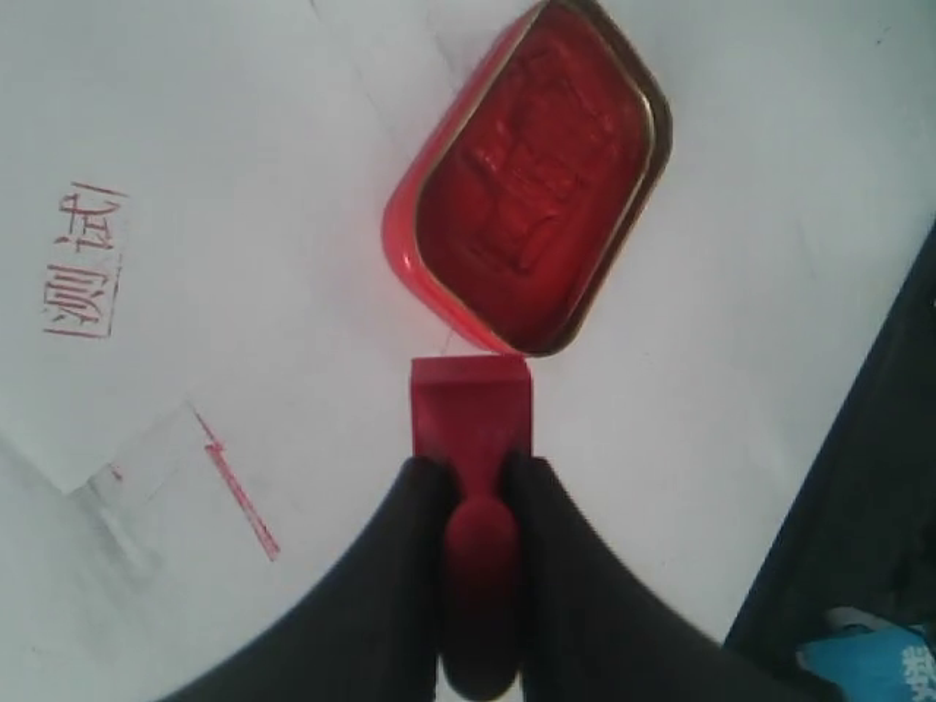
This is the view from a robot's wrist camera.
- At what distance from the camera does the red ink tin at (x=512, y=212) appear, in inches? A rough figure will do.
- ~10 in
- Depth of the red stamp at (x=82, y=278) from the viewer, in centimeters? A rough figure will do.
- ~19 cm
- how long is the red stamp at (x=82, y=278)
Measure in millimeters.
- ~39 mm
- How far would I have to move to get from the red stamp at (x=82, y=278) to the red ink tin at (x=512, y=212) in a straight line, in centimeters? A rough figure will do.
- ~14 cm
